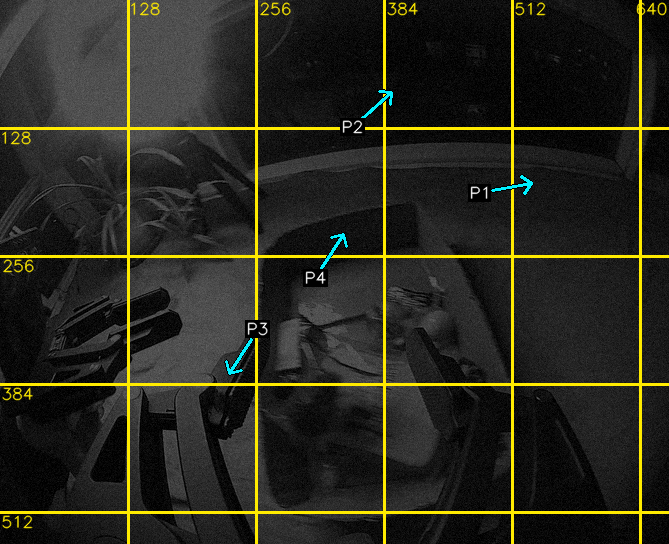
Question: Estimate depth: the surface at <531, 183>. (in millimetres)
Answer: 313 millimetres

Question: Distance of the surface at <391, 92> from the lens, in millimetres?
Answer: 337 millimetres

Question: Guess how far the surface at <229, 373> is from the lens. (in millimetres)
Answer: 81 millimetres

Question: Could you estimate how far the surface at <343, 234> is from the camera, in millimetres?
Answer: 278 millimetres

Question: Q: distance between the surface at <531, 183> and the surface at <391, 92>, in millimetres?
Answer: 272 millimetres

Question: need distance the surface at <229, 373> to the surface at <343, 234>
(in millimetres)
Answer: 215 millimetres

